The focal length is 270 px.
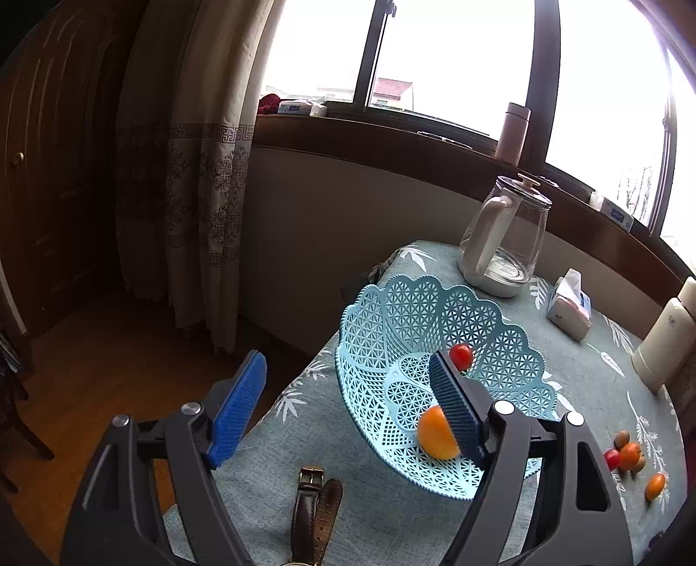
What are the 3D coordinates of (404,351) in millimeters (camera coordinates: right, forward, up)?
(58, 257, -66)

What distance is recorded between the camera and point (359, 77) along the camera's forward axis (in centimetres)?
64.2

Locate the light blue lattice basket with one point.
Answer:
(392, 314)

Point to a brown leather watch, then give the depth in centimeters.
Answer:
[311, 510], 11.6 centimeters

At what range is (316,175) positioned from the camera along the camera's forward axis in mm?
730

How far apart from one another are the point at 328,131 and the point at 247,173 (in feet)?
1.119

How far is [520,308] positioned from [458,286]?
21.7 cm

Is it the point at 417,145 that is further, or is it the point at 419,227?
the point at 419,227

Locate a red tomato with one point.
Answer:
[460,356]

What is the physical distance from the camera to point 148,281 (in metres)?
1.110

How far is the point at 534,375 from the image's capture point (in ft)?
0.693

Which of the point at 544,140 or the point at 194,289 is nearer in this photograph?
the point at 544,140

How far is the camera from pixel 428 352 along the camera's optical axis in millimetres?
264

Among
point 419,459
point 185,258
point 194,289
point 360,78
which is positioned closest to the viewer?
point 419,459

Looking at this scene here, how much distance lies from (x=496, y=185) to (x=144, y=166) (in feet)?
4.085

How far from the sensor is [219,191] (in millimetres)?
705

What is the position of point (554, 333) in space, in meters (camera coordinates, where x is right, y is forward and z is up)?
(0.346, 0.338, -0.080)

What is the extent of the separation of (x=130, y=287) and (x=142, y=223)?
436 millimetres

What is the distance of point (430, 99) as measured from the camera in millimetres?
638

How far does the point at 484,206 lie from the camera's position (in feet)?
1.096
